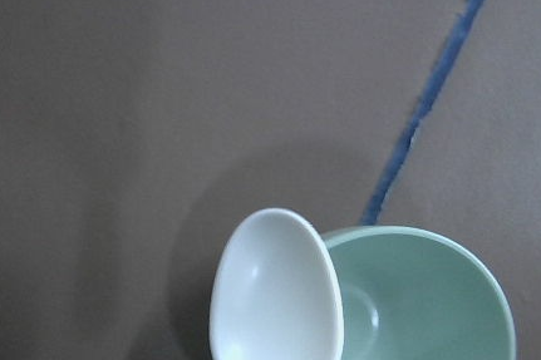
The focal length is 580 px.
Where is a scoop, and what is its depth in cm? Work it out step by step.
Location: (275, 329)
Edge pixels: (211, 349), (342, 349)
Size in the image = 342 - 211 = 131 px
Physical size ≈ 3.5 cm
Depth = focal length × physical size / size in the image = 580 × 3.5 / 131 = 15.5 cm
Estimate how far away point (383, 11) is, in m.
0.282
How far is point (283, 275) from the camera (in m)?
0.163
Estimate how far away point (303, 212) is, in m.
0.289
